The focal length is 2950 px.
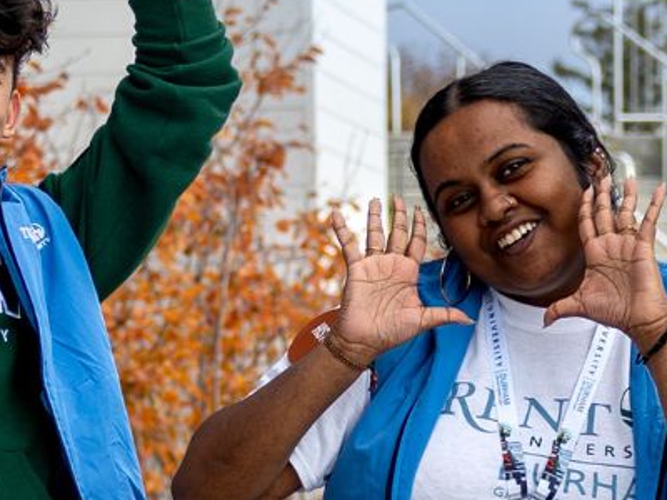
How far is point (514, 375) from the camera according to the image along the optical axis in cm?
348

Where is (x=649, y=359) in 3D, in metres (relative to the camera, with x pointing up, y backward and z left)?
(-0.12, -3.27, -0.35)

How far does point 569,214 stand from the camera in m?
3.48

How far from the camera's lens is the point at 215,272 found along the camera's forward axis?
29.6ft

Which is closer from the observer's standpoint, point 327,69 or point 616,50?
point 327,69

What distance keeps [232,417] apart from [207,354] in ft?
17.8

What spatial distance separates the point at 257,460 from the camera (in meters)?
3.39

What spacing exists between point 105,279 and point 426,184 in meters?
0.50

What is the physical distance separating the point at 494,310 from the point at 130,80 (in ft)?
1.96

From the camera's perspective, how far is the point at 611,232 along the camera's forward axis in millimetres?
3294

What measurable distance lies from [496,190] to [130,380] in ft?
16.6

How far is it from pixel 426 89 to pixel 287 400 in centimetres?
1953

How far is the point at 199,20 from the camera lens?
12.5 feet

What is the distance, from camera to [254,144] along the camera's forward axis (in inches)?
365

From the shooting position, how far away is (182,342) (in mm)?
8684

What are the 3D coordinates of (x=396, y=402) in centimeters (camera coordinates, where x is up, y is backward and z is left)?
(-18, -348, -7)

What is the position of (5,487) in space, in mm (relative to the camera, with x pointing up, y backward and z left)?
(-271, -3402, 374)

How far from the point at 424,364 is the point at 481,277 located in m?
0.12

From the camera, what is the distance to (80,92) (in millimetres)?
11102
